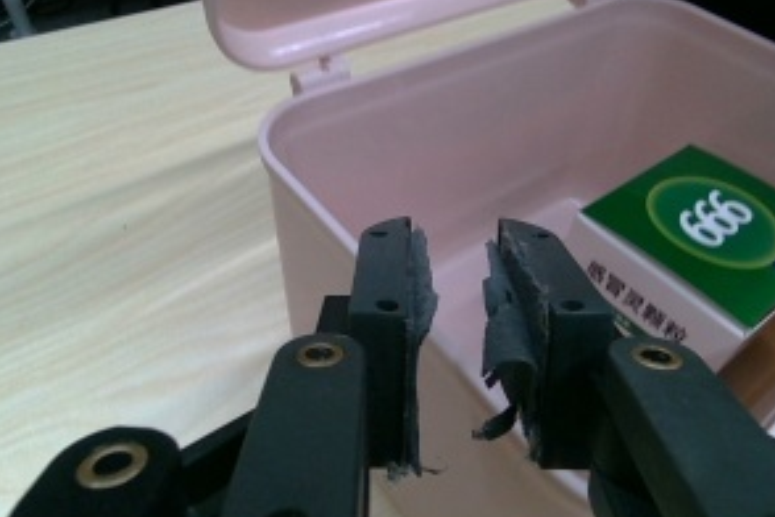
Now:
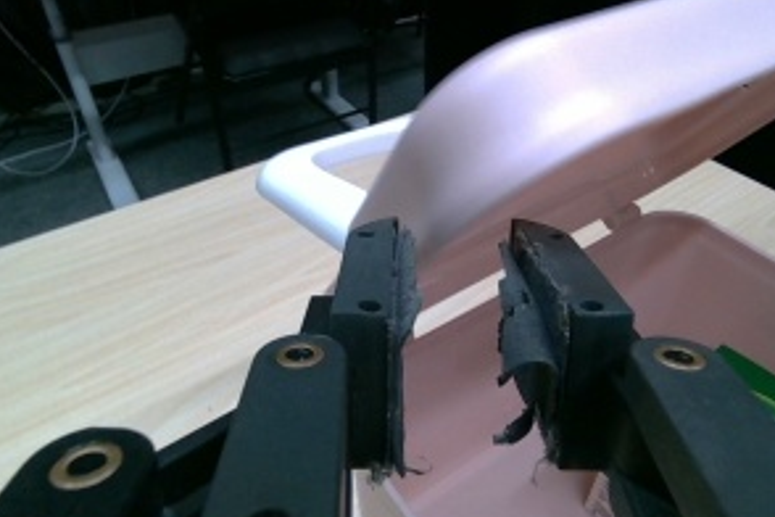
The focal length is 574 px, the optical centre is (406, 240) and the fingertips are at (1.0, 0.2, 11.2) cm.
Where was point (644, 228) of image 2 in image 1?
[615, 14]
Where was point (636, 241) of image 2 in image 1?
[605, 27]
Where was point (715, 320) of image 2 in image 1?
[686, 122]
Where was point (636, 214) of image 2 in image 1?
out of view
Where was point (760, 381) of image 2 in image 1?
[735, 173]
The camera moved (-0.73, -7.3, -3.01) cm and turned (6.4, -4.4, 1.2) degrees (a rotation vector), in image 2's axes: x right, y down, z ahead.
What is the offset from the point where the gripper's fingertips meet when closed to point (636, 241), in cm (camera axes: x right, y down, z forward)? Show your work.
Same point in image 1: (605, 27)
Lens distortion: small
Corrected for the turn = (605, 27) rotated by (-6.4, 4.4, -1.2) degrees = (644, 88)
Shift in y = 88 - 241 = -153 px
Pixels from centre = 88 - 240 = -152 px
Depth = (focal length · move down - pixels from centre · move ahead) / shift = (574 · (-7.3) - (-152) · (-3.01)) / (-153) = (-4190.2 - 457.52) / (-153) = -4647.72 / (-153) = 30.4 cm
Right of the camera = (x - centre x) · depth / focal length = (636 - 406) · 30.4 / 574 = 12.2 cm
Down from the camera = (y - centre y) · depth / focal length = (241 - 240) · 30.4 / 574 = 0.1 cm
Offset = (right, down, depth) - fingertips = (12.2, 0.1, 30.4) - (1.0, 0.2, 11.2) = (11.2, -0.1, 19.2) cm
Between the fingers? no
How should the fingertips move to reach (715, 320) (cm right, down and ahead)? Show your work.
Same point in image 1: (686, 122)
Lens distortion: small
Corrected for the turn = (686, 122) rotated by (-6.4, 4.4, -1.2) degrees = (735, 178)
Shift in y = 178 - 320 = -142 px
Pixels from centre = 178 - 240 = -62 px
Depth = (focal length · move down - pixels from centre · move ahead) / shift = (574 · (-7.3) - (-62) · (-3.01)) / (-142) = (-4190.2 - 186.62) / (-142) = -4376.82 / (-142) = 30.8 cm
Right of the camera = (x - centre x) · depth / focal length = (715 - 406) · 30.8 / 574 = 16.6 cm
Down from the camera = (y - centre y) · depth / focal length = (320 - 240) · 30.8 / 574 = 4.3 cm
Offset = (right, down, depth) - fingertips = (16.6, 4.3, 30.8) - (1.0, 0.2, 11.2) = (15.6, 4.1, 19.6) cm
Between the fingers? no
